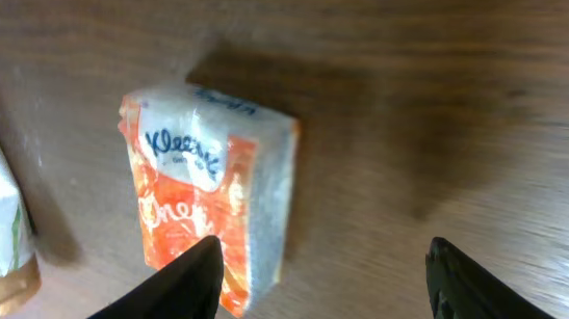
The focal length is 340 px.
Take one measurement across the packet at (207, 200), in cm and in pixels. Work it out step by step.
Physical size ≈ 5.4 cm
Edge pixels: (136, 192), (288, 209)
Apparent size = √((288 − 136)² + (209 − 192)²) = 153 px
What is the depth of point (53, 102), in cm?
16.9
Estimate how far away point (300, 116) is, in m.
0.110
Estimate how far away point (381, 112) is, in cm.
9.8
